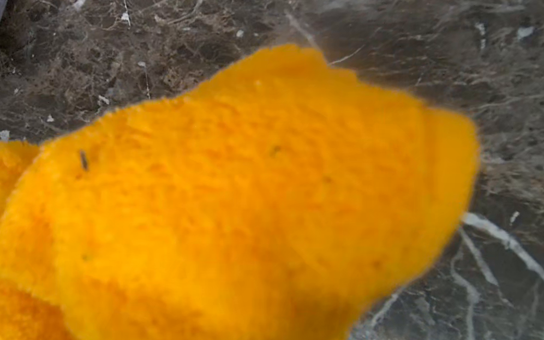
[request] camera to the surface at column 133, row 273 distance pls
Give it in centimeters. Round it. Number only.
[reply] 6
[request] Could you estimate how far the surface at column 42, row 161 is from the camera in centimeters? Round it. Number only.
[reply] 7
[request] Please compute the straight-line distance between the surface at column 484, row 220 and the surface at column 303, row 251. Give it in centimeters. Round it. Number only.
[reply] 16
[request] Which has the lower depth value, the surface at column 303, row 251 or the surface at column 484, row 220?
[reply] surface at column 303, row 251
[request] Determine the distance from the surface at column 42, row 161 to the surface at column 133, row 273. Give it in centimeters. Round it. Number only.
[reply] 3
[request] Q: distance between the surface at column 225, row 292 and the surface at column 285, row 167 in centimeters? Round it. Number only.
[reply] 2
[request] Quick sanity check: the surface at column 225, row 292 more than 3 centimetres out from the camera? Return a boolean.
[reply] true
